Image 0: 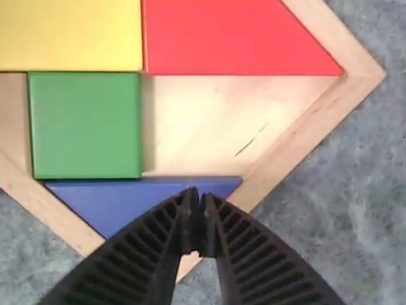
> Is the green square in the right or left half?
Left.
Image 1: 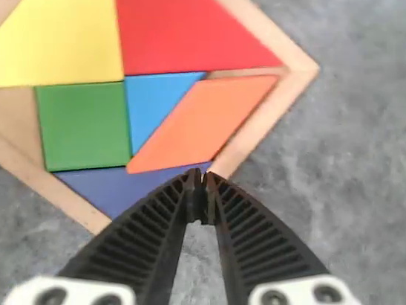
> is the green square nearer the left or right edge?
Left.
